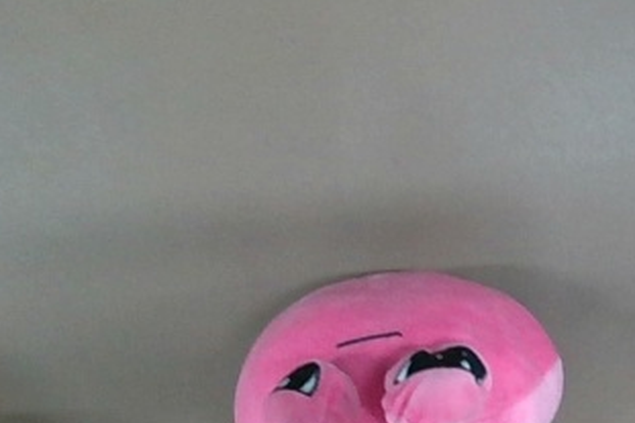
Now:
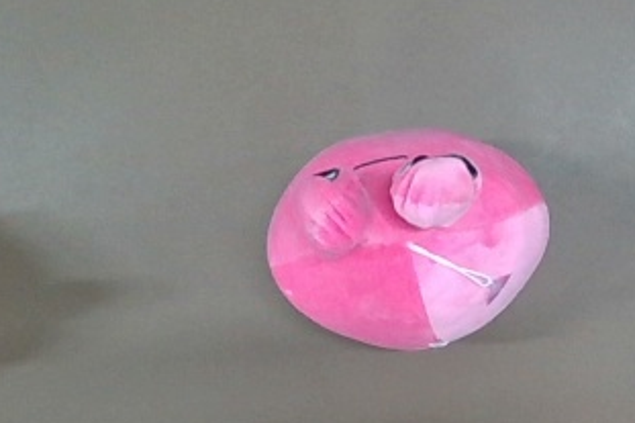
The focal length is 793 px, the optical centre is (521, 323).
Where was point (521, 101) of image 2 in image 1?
[530, 221]
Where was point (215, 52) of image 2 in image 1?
[171, 159]
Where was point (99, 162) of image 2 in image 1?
[36, 282]
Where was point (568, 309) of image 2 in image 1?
out of view
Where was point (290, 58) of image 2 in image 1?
[260, 168]
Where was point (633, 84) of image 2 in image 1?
out of view
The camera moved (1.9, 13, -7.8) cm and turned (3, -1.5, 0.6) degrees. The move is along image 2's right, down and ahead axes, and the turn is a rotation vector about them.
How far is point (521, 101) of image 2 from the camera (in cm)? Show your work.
In image 1: (530, 221)
Lens distortion: small
With the camera's turn undone = (530, 221) rotated by (-3, 1.5, -0.6) degrees = (550, 263)
Disparity in y = 263 - 101 = 162 px
Pixels from centre = 263 - 323 = -60 px
Depth = (focal length * move down - pixels from centre * move ahead) / disparity = (793 * 13 - (-60) * (-7.8)) / 162 = (10309 - 468) / 162 = 9841 / 162 = 60.7 cm
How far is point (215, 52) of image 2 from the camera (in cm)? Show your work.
In image 1: (171, 159)
Lens distortion: small
With the camera's turn undone = (171, 159) rotated by (-3, 1.5, -0.6) degrees = (197, 207)
Disparity in y = 207 - 52 = 155 px
Pixels from centre = 207 - 323 = -116 px
Depth = (focal length * move down - pixels from centre * move ahead) / disparity = (793 * 13 - (-116) * (-7.8)) / 155 = (10309 - 904.8) / 155 = 9404.2 / 155 = 60.7 cm
